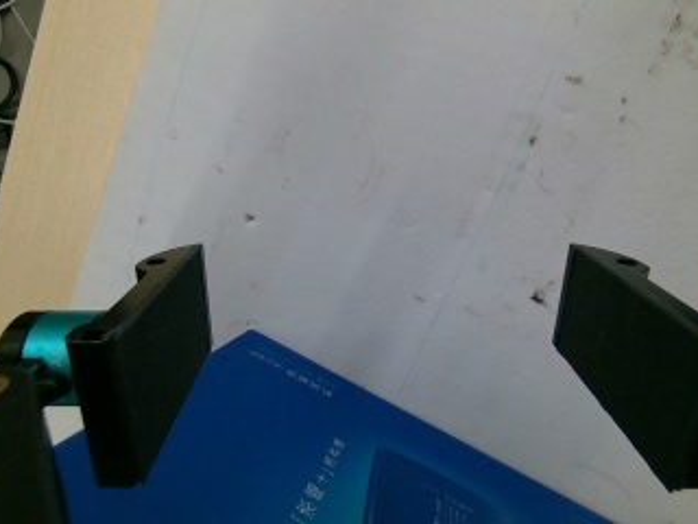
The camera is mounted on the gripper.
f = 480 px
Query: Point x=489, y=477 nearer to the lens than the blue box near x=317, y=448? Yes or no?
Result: No
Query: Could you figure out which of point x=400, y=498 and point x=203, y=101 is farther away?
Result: Looks like point x=203, y=101.
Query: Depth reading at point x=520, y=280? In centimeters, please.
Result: It's about 23.5 cm away.
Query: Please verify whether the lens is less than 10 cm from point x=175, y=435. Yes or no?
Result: No
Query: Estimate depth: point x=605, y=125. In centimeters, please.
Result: Maybe 21.8 cm.
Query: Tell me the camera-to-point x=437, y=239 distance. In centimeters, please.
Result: It's 24.1 cm away.
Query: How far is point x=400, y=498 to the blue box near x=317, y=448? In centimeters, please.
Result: They're about 3.7 cm apart.
